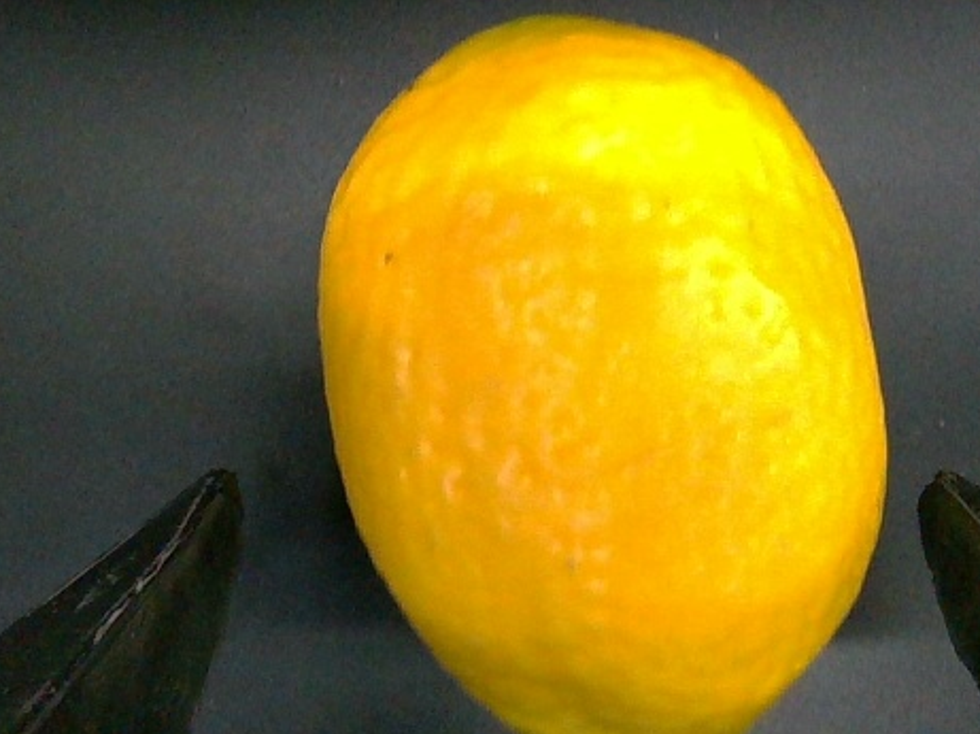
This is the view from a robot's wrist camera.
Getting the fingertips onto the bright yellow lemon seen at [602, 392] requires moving 0.1 centimeters to the right, 2.9 centimeters up and 1.8 centimeters back.
